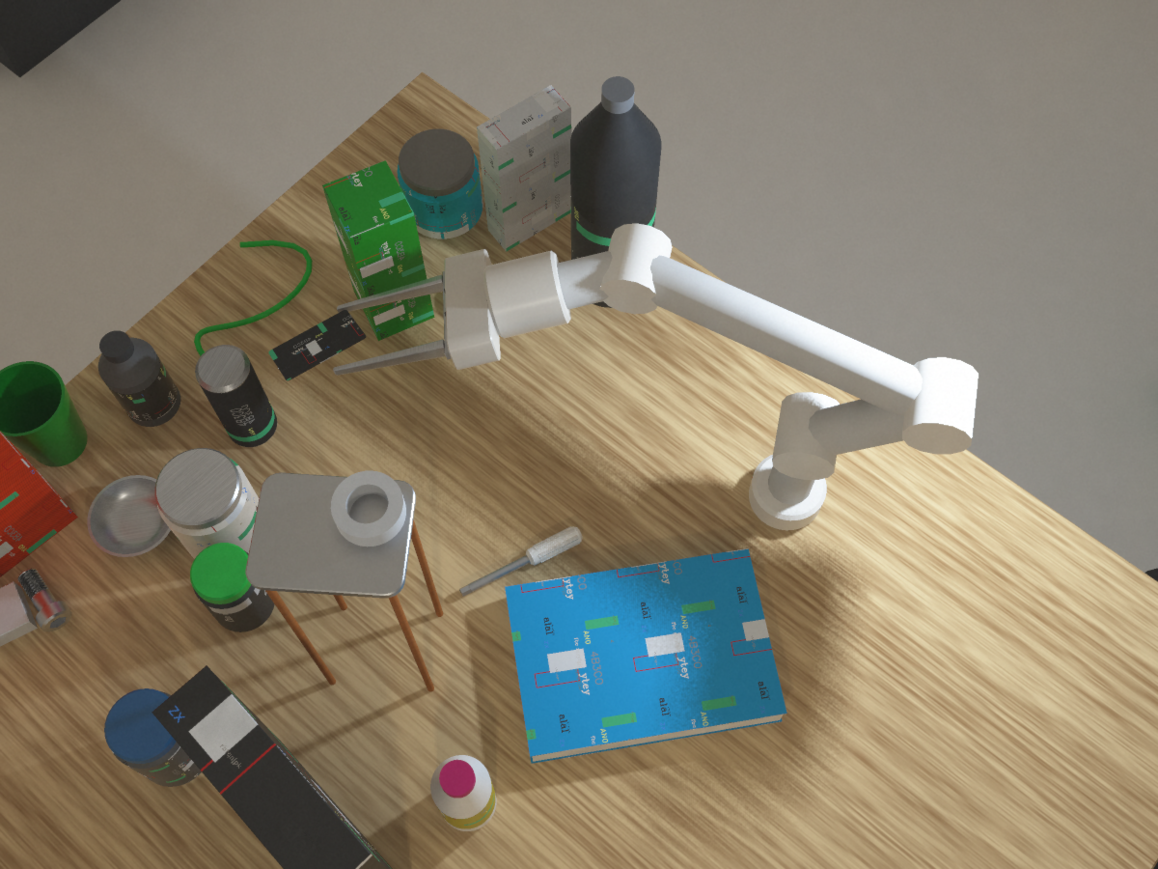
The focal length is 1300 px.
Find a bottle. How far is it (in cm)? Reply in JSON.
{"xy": [612, 170], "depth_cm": 122.1}
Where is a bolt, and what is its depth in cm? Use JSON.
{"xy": [44, 602], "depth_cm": 126.7}
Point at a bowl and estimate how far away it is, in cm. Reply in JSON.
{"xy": [126, 518], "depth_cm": 132.7}
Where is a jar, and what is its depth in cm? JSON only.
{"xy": [147, 740], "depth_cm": 112.1}
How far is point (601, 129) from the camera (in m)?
1.201
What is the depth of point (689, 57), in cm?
264.6
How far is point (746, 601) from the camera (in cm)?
125.8
